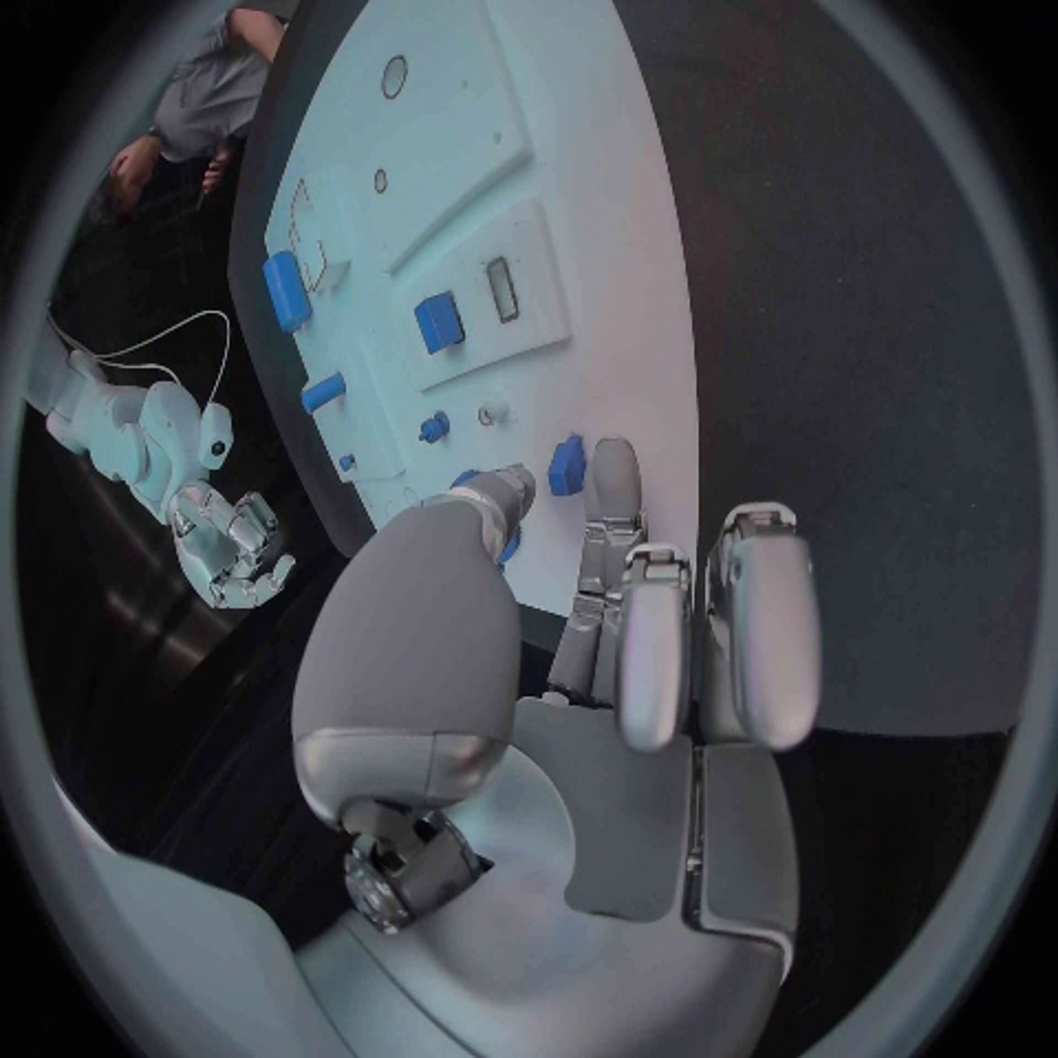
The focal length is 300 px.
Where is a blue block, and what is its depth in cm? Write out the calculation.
Location: (439, 318)
Opposite edges: (432, 299), (448, 347)
Span in pixels = √((448 - 432)² + (347 - 299)²) = 51 px
Real span ≈ 2.2 cm
Distance from the camera = focal length × real span / span in pixels = 300 × 2.2 / 51 = 12.9 cm
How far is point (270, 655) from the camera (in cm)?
84.1
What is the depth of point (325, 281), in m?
0.164
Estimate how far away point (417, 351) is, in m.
0.168
